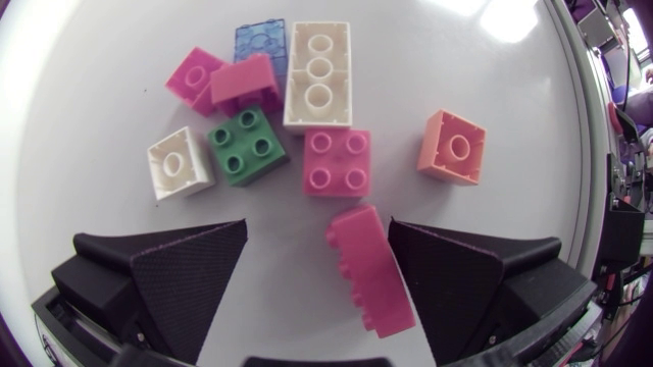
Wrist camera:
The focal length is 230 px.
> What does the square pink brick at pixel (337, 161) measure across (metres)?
0.031
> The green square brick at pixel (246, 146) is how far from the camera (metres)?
0.109
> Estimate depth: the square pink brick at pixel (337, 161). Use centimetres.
10.5
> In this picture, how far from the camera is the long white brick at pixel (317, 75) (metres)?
0.114
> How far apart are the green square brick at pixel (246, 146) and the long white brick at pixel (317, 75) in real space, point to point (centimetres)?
5.1
